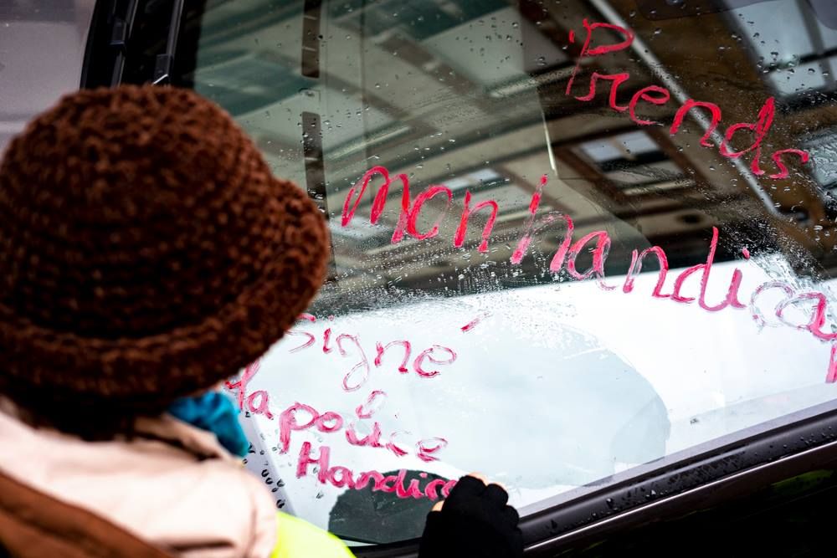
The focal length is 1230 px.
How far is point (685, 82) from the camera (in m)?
1.801
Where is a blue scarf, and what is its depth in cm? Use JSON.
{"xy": [213, 419], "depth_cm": 116.6}
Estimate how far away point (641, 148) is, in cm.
180.3
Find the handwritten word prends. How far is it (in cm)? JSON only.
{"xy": [684, 110], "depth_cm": 180.1}
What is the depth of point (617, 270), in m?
1.781
